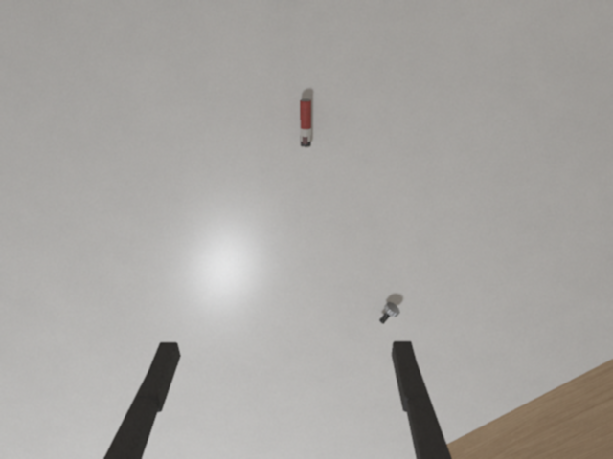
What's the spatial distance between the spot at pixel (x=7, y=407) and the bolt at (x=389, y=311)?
56.9cm.
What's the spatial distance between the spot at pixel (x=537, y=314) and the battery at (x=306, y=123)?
37.7cm.
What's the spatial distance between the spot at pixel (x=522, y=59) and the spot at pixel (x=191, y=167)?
32.1cm.
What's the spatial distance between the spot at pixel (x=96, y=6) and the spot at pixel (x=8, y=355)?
46.4cm.
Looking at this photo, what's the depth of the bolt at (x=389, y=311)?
49.8cm.
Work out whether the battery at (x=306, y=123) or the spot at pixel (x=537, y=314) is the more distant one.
The spot at pixel (x=537, y=314).
